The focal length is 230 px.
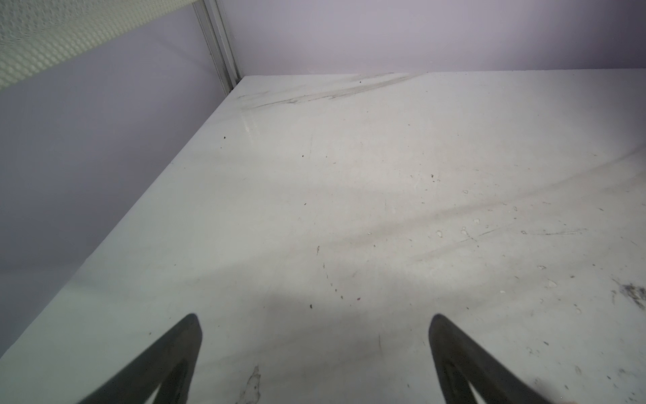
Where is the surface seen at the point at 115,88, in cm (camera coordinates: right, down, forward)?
(-23.0, -11.9, 25.8)

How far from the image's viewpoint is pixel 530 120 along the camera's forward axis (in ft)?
0.838

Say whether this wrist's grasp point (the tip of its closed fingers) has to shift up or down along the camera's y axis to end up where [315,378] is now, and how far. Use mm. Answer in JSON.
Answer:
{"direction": "down", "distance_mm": 47}

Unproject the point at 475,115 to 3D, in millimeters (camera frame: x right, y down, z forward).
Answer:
(190, -95, 272)

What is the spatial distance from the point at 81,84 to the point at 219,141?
135mm

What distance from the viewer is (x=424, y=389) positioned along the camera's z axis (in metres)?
0.123

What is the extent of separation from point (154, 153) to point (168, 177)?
0.233 feet

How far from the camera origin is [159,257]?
19.5 cm

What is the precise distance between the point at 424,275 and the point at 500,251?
0.060m

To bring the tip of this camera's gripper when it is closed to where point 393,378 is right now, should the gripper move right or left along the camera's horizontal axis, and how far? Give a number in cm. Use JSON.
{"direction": "right", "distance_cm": 4.3}

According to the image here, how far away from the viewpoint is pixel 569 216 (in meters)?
0.178

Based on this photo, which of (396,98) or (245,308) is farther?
(396,98)

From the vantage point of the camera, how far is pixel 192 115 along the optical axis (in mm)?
369

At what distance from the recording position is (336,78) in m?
0.375

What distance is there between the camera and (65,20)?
0.383 feet

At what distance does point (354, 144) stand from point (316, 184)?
7.2 cm

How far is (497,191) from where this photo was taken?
20.0 centimetres

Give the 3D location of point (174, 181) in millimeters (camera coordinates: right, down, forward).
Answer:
(-162, -19, 257)

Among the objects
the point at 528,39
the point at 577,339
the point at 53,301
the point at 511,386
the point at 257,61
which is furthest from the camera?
the point at 257,61

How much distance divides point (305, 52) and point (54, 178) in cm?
36.6

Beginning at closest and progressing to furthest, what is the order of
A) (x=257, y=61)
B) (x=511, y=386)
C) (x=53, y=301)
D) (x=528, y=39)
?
1. (x=511, y=386)
2. (x=53, y=301)
3. (x=528, y=39)
4. (x=257, y=61)

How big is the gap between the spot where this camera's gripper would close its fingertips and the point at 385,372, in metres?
0.067

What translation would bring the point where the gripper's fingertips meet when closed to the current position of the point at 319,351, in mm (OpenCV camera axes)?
(1, 37, 44)

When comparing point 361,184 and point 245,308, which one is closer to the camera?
point 245,308

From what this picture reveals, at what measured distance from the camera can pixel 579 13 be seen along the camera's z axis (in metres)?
0.290

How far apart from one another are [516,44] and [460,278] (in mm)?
360
